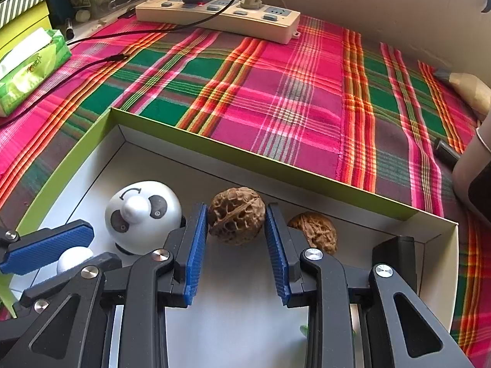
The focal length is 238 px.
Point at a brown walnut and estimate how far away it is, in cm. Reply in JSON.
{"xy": [236, 216], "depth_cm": 10.5}
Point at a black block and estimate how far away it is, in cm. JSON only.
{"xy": [395, 250], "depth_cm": 9.6}
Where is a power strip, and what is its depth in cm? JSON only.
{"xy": [238, 23], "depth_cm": 27.5}
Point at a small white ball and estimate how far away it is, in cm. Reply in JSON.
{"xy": [75, 258], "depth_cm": 9.0}
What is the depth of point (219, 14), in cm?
27.5
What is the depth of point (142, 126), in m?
0.14
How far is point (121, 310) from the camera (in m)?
0.10
